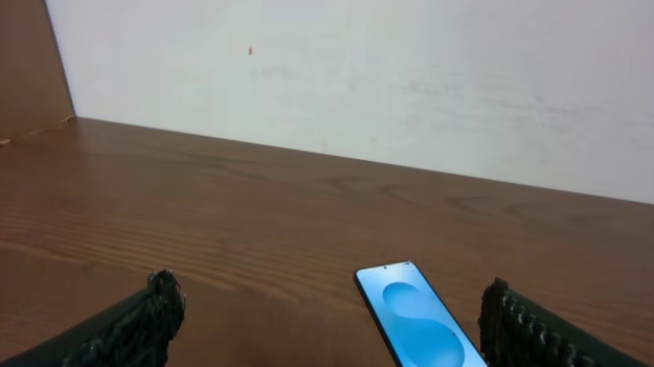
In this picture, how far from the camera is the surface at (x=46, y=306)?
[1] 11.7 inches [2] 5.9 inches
[1] 11.7 inches

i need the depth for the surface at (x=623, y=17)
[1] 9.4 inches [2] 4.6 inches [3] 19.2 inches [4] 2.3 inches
[3] 19.2 inches

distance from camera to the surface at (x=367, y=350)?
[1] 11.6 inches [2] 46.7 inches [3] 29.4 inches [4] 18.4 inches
[1] 11.6 inches

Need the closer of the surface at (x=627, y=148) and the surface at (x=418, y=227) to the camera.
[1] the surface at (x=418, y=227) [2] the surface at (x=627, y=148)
[1] the surface at (x=418, y=227)

